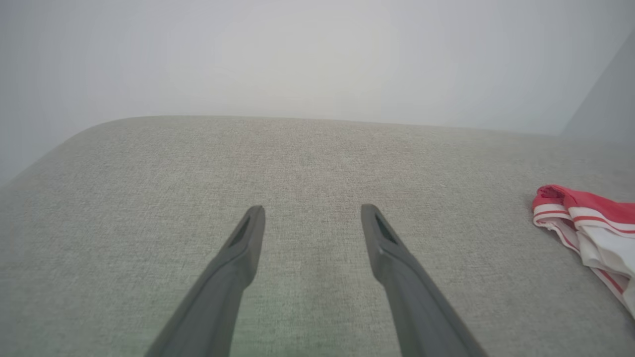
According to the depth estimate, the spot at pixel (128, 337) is 128 mm from the camera.
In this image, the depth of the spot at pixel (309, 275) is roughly 161 mm.
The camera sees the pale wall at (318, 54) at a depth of 471 mm.
